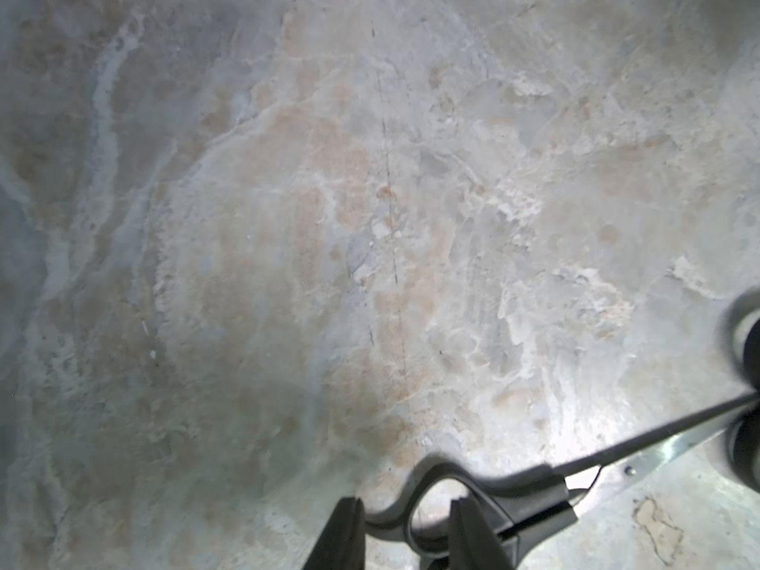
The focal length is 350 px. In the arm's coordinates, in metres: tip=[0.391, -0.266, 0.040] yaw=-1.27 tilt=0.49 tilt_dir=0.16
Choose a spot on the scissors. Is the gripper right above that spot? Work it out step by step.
Scissors: pixel (529, 495)
Spot straight below the gripper: (400, 467)
Gap right in the picture: about 0.048 m
Gap up in the picture: about -0.011 m
Picture right, in the arm's axes = (cos(yaw), sin(yaw)) = (cos(-1.27), sin(-1.27)) = (0.296, -0.955)
Picture up, in the arm's axes = (-sin(yaw), cos(yaw)) = (0.955, 0.296)
Move = gap right * picture right + gap up * picture up = 0.048 * (0.296, -0.955) + (-0.011) * (0.955, 0.296) = (0.004, -0.049) m
New position = tip + move = (0.391, -0.266) + (0.004, -0.049) = (0.395, -0.315) m
Distance to move = sqrt(0.004^2 + (-0.049)^2) = 0.049 m
Lined up (within 0.02 m)? 0.049 >= 0.02, so no
